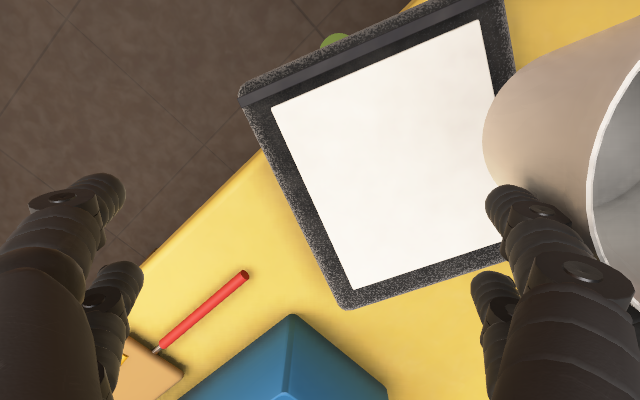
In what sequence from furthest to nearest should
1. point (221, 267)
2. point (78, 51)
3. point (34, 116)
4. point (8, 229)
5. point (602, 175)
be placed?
1. point (8, 229)
2. point (34, 116)
3. point (78, 51)
4. point (221, 267)
5. point (602, 175)

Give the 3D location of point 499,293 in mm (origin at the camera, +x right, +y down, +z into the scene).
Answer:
(65, 34, 127)

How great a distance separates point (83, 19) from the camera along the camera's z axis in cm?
99.7

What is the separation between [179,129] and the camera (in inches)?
44.19

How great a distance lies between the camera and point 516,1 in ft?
1.146

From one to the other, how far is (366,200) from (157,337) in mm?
389

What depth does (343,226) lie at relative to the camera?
0.383 meters

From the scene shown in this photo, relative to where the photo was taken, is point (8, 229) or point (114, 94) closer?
point (114, 94)

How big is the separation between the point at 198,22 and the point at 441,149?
3.026ft

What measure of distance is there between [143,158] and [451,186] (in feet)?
3.547

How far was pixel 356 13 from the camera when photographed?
99.1cm

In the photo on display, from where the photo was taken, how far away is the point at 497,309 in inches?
4.66

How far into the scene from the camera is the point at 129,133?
112.7 cm

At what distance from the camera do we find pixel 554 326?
0.192 feet

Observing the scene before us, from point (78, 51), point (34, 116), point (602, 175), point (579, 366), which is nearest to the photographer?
point (579, 366)

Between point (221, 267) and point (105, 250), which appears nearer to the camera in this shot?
point (221, 267)

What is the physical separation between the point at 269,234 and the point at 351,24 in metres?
0.789

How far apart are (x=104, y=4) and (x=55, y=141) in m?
0.466

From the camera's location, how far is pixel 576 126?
0.300ft

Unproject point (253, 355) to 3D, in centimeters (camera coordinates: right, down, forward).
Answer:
(-9.3, 21.8, 49.2)

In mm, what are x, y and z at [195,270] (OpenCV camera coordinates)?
(-169, 96, 477)

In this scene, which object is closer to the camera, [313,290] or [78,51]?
[313,290]

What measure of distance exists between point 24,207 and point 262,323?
120.3 centimetres
